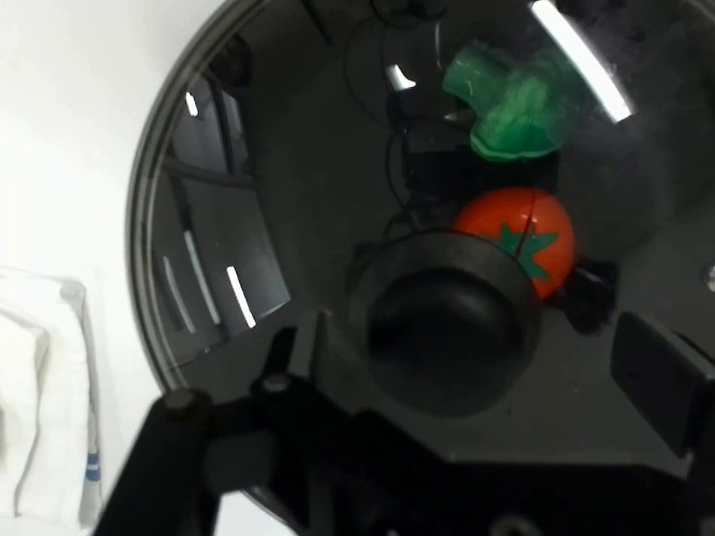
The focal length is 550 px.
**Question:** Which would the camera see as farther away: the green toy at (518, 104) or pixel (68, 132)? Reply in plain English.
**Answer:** Between the green toy at (518, 104) and pixel (68, 132), the one lying at greater depth is pixel (68, 132).

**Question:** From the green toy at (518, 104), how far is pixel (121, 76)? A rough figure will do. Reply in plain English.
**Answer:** The 3D distance between the green toy at (518, 104) and pixel (121, 76) comes to 22 cm.

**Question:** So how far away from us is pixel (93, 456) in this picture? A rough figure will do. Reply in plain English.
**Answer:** Looking through the camera, pixel (93, 456) is about 39 cm away.

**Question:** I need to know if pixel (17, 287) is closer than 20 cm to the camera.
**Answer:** no

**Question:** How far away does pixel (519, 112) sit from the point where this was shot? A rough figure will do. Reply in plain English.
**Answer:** From the lens, pixel (519, 112) is about 26 cm away.

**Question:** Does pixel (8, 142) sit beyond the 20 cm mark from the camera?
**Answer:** yes

